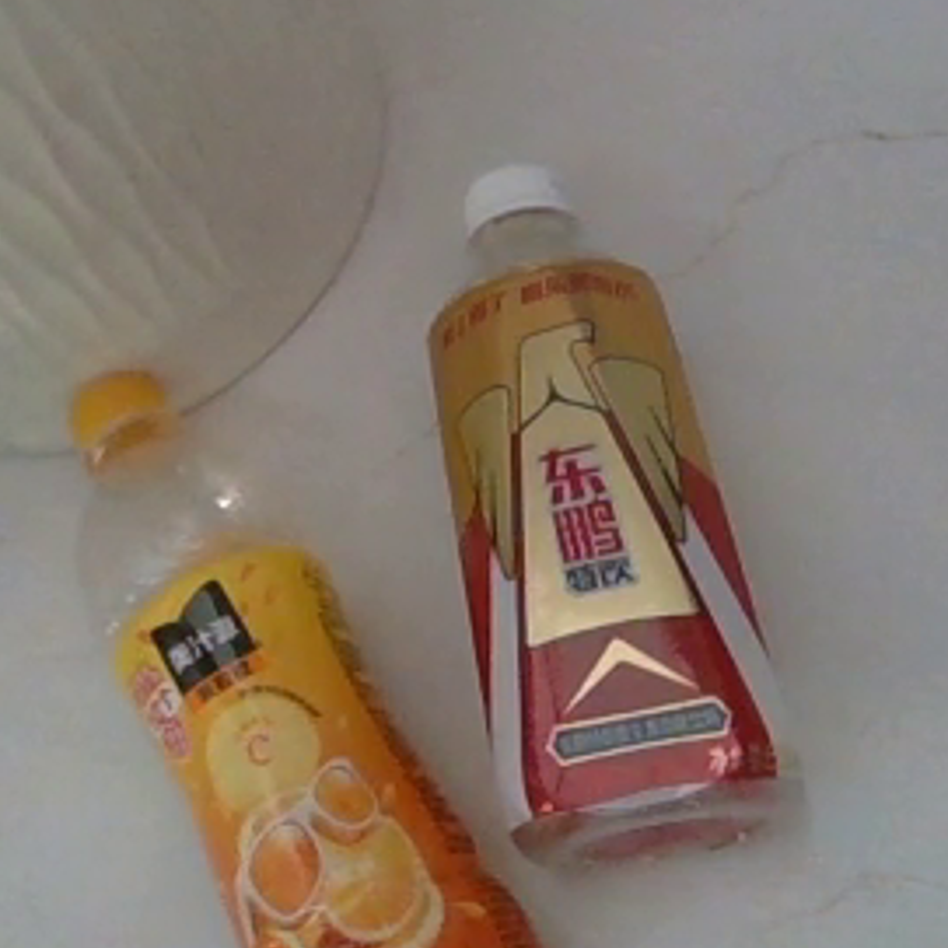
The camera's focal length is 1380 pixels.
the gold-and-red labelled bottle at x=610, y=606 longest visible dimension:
18 centimeters
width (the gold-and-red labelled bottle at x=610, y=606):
6 centimeters
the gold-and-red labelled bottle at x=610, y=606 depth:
31 centimeters
